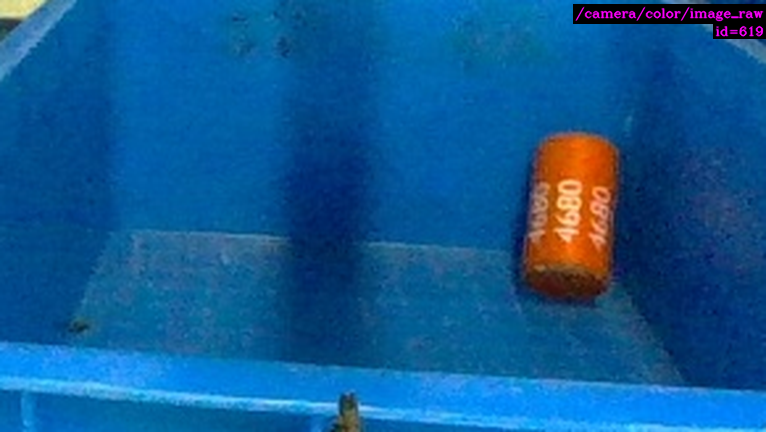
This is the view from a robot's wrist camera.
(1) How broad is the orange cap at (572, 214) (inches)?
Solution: 1.8 inches
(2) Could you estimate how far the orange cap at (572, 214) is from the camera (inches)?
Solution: 21.8 inches
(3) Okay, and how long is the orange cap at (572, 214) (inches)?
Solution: 3.6 inches
